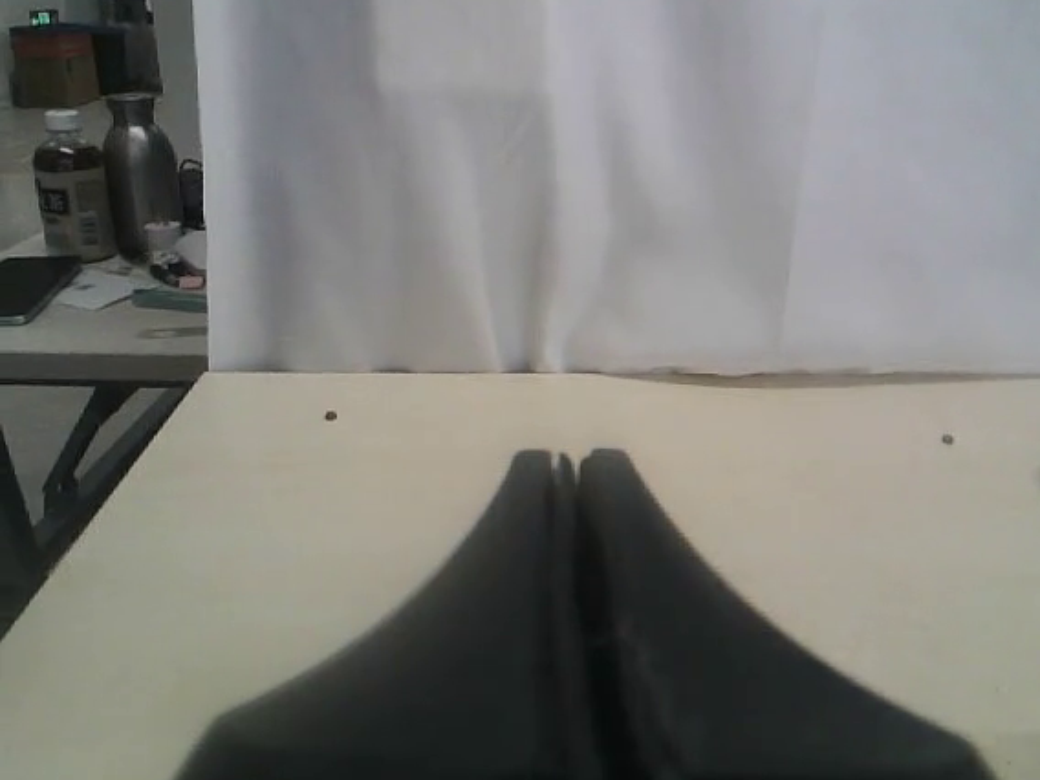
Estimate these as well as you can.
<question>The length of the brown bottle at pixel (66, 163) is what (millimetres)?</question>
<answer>around 162mm</answer>
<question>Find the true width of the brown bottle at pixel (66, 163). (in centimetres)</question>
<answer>around 7.3cm</answer>
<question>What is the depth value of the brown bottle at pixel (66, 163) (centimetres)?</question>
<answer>around 95.6cm</answer>
